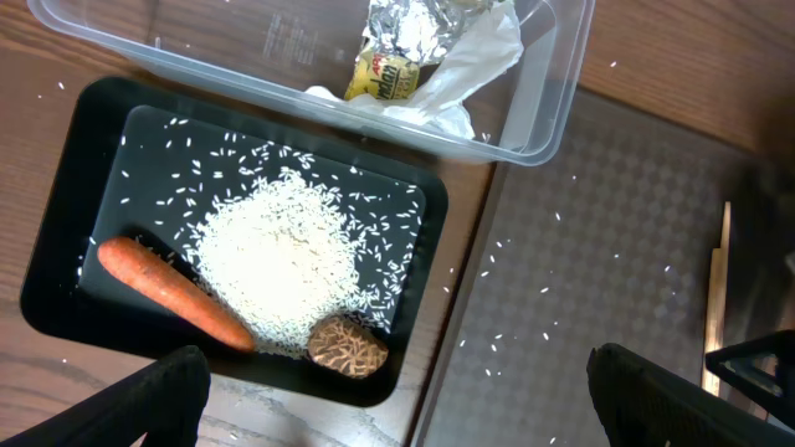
Lengthwise, the carrot seen at [137, 267] comes in at around 13 cm.
The carrot seen at [137, 267] appears at a camera distance of 30 cm.
